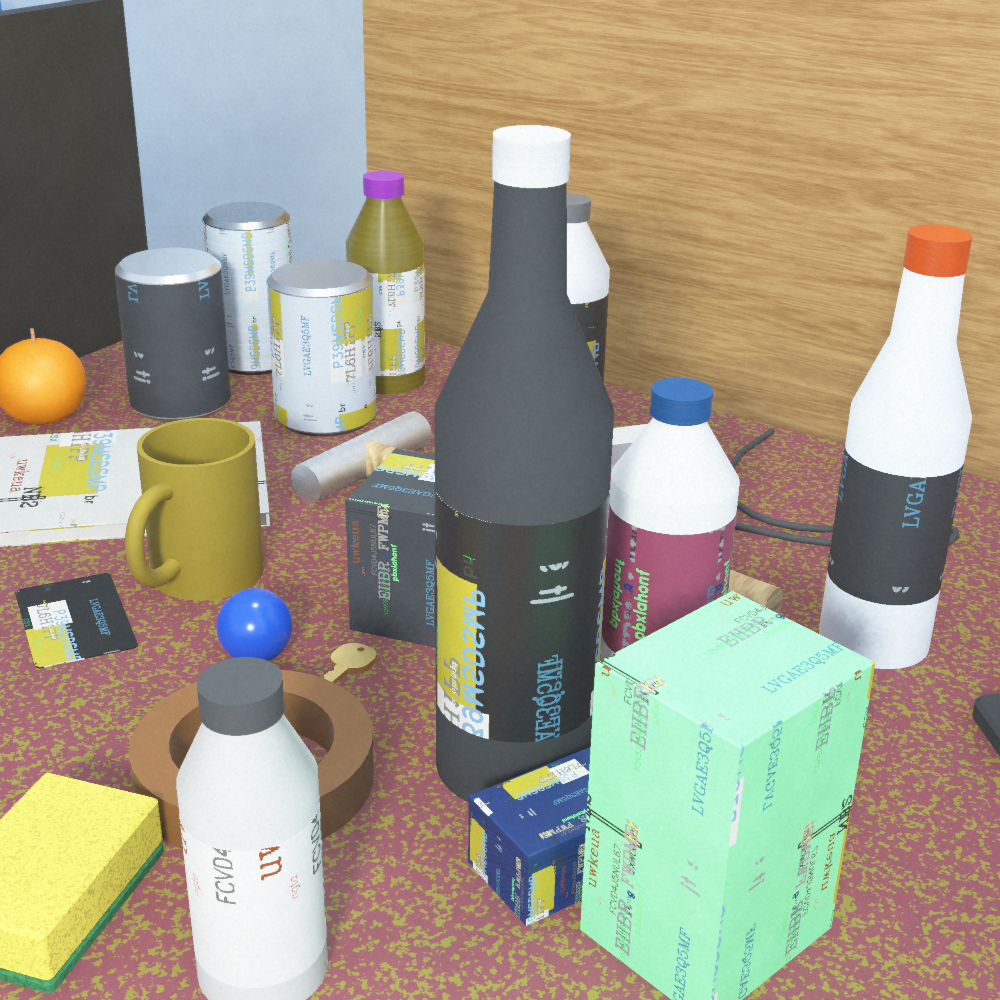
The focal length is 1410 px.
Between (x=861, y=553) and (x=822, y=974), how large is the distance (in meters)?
0.242

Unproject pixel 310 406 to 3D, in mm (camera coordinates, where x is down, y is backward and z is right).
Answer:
(-66, -994, -133)

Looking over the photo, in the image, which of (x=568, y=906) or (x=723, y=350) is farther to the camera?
(x=723, y=350)

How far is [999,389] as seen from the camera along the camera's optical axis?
1.152 meters

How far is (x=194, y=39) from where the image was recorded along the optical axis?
12.464 feet

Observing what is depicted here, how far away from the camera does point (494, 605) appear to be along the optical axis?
0.600 m

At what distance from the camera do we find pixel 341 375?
3.239 ft

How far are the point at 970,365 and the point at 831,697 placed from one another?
0.720m

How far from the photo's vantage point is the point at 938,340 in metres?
0.688

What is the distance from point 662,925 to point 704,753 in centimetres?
8.9

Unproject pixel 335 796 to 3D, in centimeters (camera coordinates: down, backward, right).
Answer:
(13.2, -62.7, -7.3)

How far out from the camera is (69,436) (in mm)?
978

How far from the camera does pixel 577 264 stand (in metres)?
0.974

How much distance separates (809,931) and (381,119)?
1.002 m

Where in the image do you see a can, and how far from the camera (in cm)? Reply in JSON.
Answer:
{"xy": [322, 346], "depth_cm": 97.4}

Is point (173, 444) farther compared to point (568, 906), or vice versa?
point (173, 444)

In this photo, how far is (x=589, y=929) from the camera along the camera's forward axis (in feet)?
1.899
